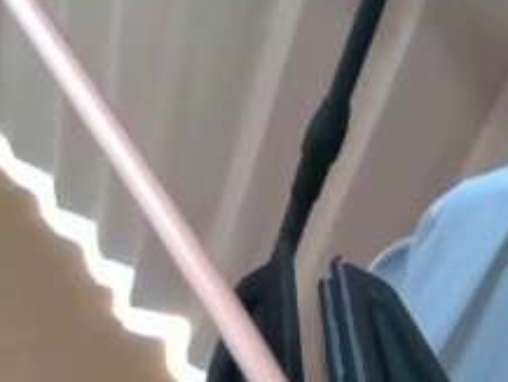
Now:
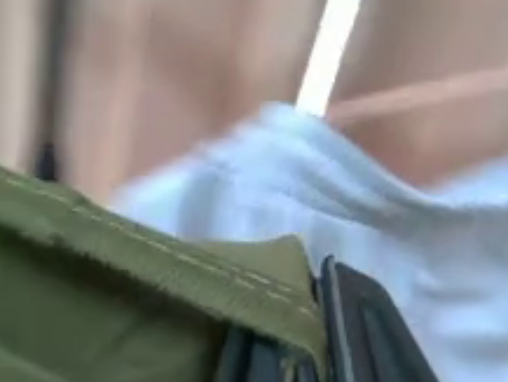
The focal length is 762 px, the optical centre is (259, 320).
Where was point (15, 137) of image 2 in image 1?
[275, 92]
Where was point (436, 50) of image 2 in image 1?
out of view
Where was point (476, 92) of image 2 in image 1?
out of view
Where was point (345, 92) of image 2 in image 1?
out of view
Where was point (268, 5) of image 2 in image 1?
out of view
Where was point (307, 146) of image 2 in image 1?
out of view
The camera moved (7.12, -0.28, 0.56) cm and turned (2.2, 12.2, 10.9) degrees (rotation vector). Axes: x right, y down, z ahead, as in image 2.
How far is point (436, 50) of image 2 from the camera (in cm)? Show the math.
In image 1: out of view, so can't triangulate
Estimated depth ≈ 69.4 cm
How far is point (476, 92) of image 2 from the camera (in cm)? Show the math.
In image 1: out of view, so can't triangulate
Estimated depth ≈ 70.1 cm
